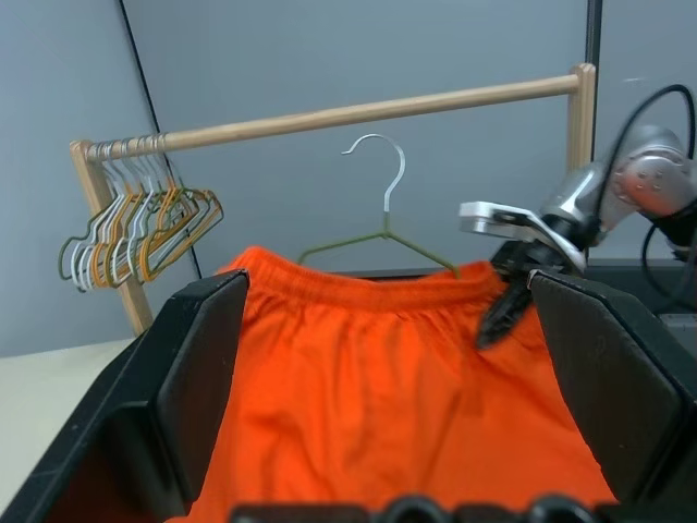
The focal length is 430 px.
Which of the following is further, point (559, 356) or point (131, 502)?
point (559, 356)

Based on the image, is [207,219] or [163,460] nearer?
[163,460]

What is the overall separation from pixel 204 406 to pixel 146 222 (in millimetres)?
622

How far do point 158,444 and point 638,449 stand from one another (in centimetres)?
7.6

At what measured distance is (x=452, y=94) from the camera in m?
0.569

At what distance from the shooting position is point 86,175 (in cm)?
63.9

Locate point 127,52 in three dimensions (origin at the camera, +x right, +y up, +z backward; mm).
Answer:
(-605, 591, -1190)

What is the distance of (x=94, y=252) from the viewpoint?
580 millimetres

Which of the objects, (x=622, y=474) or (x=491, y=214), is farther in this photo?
(x=491, y=214)

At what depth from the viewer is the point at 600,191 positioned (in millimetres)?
373

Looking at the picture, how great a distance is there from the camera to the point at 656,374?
2.48 inches

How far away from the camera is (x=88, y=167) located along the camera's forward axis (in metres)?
0.638

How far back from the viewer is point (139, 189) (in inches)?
25.82

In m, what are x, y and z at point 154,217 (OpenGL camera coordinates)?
(-0.287, 0.071, -0.646)

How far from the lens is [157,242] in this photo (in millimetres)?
621

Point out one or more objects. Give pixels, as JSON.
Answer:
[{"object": "hanger", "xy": [386, 231]}]

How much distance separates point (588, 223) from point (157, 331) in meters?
0.393

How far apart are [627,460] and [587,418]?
0.014 m
